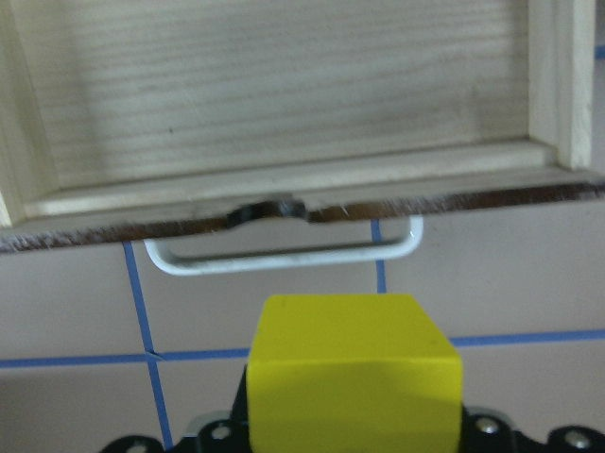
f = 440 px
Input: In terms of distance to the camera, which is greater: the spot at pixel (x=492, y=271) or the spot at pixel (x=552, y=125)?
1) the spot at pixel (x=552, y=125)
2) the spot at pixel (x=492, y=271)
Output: 2)
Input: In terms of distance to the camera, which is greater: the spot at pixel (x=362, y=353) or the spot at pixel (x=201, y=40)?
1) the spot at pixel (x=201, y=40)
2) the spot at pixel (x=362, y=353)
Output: 1)
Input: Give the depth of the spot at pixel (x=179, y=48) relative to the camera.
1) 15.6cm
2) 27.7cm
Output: 2)
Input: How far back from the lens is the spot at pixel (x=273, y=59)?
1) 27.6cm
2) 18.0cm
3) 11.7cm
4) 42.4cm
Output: 1)
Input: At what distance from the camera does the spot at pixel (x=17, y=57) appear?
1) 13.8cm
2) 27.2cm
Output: 2)
